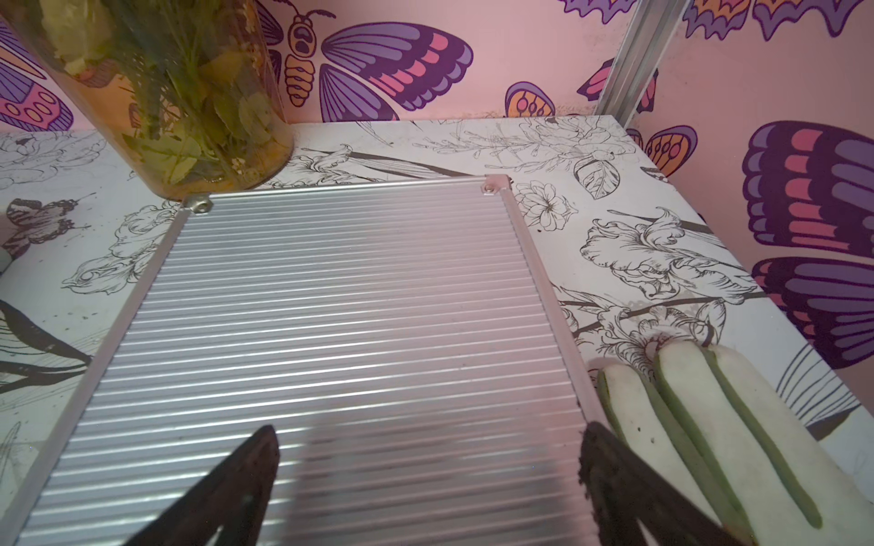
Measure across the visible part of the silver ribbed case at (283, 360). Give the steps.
Actual size ~ 20.5 cm
Endpoints: (94, 360), (581, 360)
Size in pixels = 581 - 94 = 487 px
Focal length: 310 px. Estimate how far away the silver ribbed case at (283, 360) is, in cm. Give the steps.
Depth = focal length * actual size / size in pixels = 310 * 20.5 / 487 = 13.0 cm
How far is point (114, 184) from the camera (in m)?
0.301
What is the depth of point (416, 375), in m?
0.127
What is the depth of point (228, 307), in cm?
14.5
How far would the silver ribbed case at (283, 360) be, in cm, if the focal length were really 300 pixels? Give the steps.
Depth = focal length * actual size / size in pixels = 300 * 20.5 / 487 = 12.6 cm
